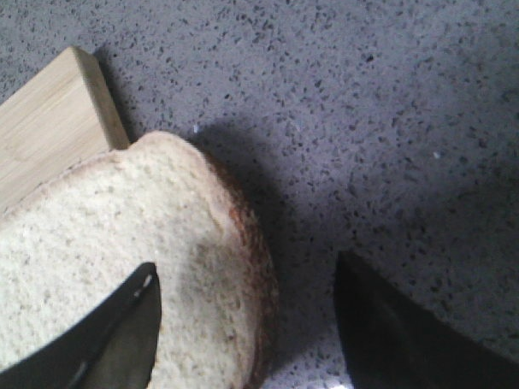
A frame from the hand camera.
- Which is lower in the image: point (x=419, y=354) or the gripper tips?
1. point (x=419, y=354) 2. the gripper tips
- 1
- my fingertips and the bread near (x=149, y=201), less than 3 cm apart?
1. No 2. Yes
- 1
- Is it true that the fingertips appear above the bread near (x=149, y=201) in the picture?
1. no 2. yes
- 1
